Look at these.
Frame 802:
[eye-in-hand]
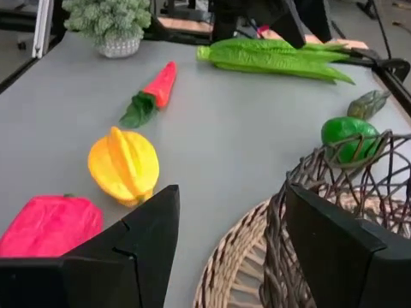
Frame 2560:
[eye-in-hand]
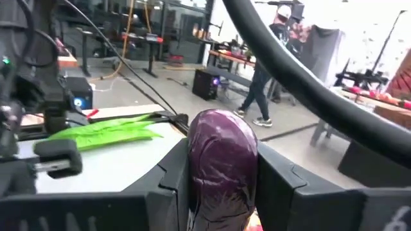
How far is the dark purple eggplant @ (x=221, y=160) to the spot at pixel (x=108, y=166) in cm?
around 50.5cm

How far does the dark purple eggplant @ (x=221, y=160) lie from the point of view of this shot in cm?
around 8.3cm

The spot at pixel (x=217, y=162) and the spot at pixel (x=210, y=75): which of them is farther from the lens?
the spot at pixel (x=210, y=75)

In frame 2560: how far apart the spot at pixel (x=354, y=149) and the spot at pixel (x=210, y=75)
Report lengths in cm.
around 228.3cm

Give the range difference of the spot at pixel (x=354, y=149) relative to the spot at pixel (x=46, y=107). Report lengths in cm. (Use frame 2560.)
around 168.3cm

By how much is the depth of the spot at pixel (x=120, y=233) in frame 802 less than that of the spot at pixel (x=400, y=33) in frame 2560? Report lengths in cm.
316.4cm

